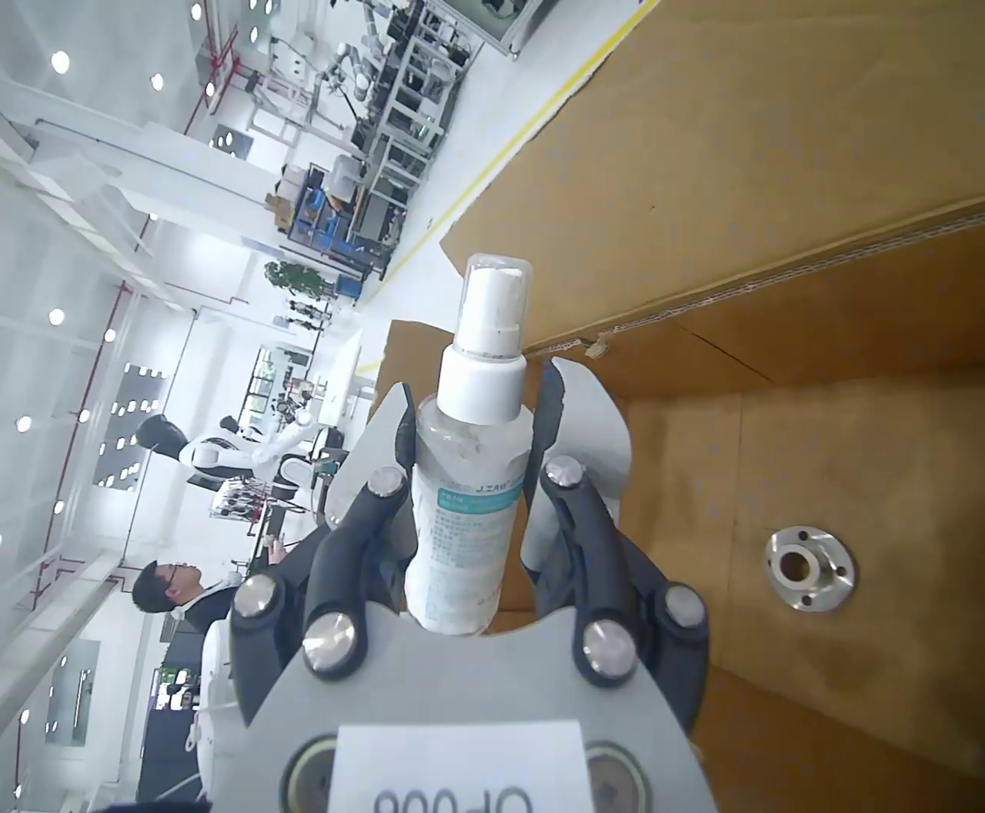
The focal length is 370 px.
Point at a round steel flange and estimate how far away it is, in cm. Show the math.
Position in the image: (809, 568)
Edge pixels: (809, 526), (809, 611)
Apparent size = 611 - 526 = 85 px
Physical size ≈ 5.4 cm
Depth = focal length · physical size / apparent size = 370 · 5.4 / 85 = 23.5 cm
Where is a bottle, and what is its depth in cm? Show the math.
Position in the image: (473, 427)
Edge pixels: (417, 440), (529, 449)
Apparent size = √((529 - 417)² + (449 - 440)²) = 112 px
Physical size ≈ 3.4 cm
Depth = focal length · physical size / apparent size = 370 · 3.4 / 112 = 11.2 cm
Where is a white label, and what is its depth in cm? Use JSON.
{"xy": [511, 766], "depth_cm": 4.6}
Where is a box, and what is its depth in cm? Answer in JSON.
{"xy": [754, 212], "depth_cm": 15.1}
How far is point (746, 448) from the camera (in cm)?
29.1
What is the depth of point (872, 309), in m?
0.17
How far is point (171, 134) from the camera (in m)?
5.01
